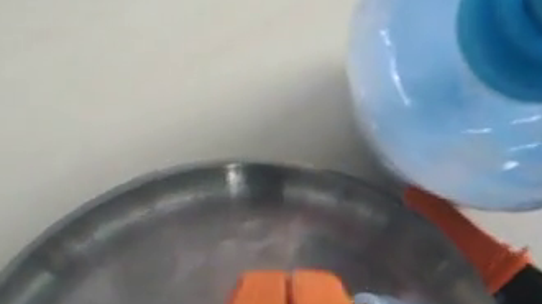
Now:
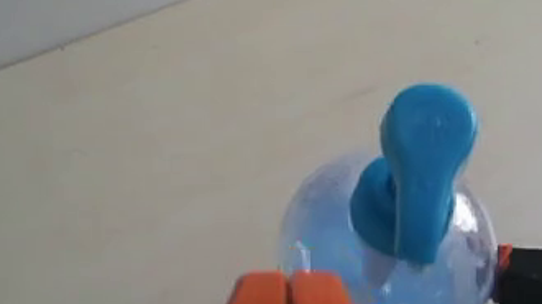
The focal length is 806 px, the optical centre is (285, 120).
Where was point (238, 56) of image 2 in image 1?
out of view
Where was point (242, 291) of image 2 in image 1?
on the gripper
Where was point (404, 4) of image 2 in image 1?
out of view
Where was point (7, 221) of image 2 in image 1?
out of view
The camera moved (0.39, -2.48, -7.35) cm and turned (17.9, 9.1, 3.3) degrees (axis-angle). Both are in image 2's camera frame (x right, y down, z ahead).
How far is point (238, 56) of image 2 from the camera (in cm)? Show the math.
Match in image 1: out of view, so can't triangulate
Depth ≈ 59.7 cm
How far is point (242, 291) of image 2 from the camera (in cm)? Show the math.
Match in image 1: it moves with the camera, so can't triangulate
Depth ≈ 10.7 cm
